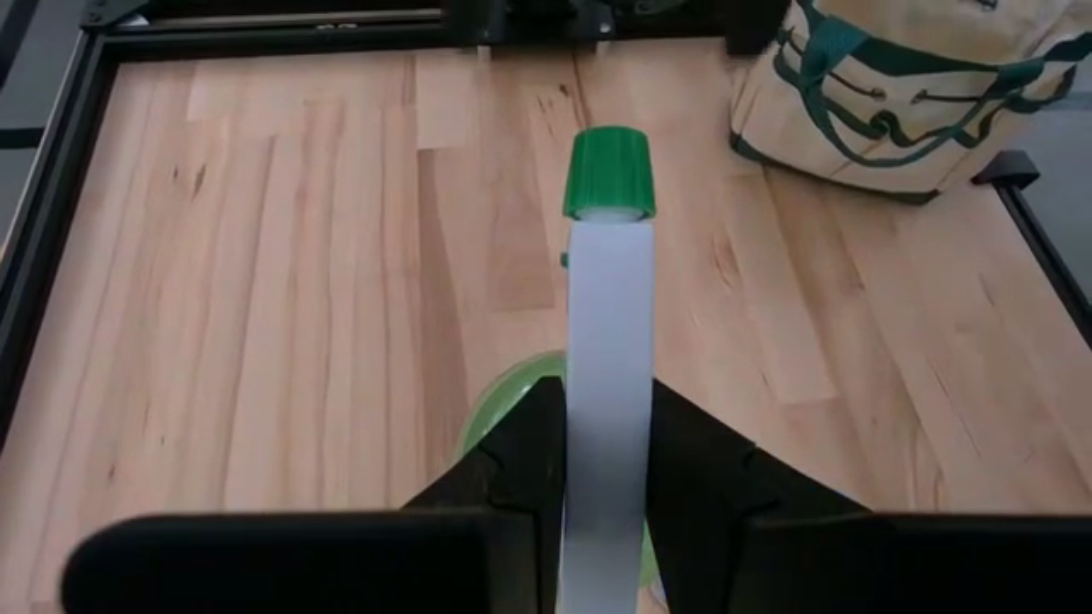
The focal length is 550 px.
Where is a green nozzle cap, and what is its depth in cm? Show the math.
Position in the image: (611, 162)
Edge pixels: (570, 172), (650, 172)
Span in the image = 650 - 570 = 80 px
Physical span: about 1.3 cm
Distance = focal length * physical span / span in the image = 550 * 1.3 / 80 = 8.9 cm
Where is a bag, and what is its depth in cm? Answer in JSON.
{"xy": [896, 86], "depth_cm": 33.2}
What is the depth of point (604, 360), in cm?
8.9
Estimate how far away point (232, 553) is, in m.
0.035
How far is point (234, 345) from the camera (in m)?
0.362
